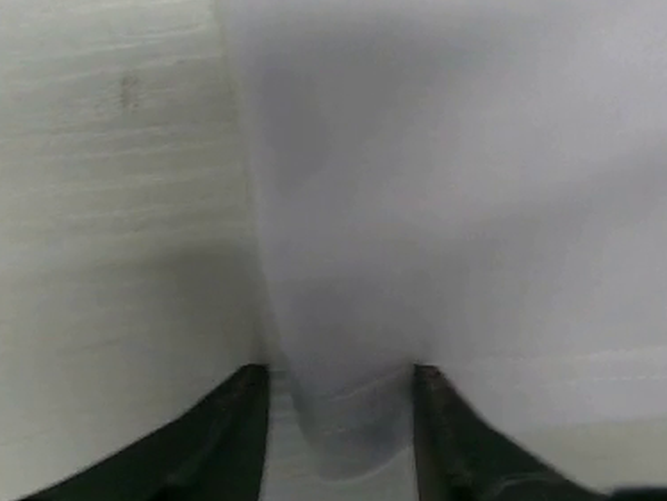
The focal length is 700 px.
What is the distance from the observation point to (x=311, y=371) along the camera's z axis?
149mm

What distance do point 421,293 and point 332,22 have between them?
56 mm

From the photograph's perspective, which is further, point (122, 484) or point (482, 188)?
point (482, 188)

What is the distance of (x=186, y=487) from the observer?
0.084 meters

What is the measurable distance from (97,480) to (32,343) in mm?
65

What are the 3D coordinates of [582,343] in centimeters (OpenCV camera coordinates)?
(5.6, 2.1, 15.4)

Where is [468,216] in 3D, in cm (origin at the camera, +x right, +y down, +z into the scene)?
(2.7, -0.7, 14.0)

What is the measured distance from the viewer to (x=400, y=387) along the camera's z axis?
153mm

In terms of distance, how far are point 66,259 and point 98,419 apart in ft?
0.120

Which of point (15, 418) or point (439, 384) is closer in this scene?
point (439, 384)

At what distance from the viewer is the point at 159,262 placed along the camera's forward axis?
0.137 metres

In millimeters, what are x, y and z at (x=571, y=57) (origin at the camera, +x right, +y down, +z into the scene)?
(44, -36, 131)

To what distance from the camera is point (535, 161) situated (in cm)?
13.8

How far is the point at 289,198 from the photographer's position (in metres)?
0.135

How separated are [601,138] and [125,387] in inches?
4.29

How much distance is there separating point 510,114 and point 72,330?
0.095 meters

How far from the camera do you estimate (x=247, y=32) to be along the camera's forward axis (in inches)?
4.86

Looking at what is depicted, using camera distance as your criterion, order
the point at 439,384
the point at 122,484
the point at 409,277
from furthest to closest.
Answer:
1. the point at 409,277
2. the point at 439,384
3. the point at 122,484

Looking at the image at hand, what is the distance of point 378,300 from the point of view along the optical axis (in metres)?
0.145

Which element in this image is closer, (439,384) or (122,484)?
(122,484)

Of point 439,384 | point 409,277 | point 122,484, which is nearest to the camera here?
point 122,484

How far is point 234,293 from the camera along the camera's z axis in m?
0.141

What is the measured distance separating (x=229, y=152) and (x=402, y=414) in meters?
0.070
